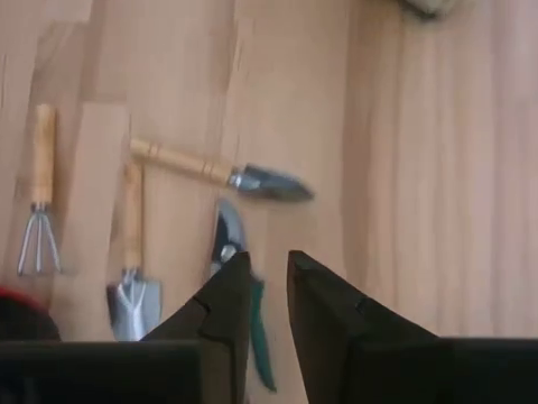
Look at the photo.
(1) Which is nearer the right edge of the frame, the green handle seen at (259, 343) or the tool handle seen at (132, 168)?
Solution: the green handle
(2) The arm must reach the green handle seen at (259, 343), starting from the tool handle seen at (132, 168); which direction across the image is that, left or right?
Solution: right
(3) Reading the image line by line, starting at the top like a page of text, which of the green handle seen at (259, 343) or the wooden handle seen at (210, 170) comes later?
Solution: the green handle
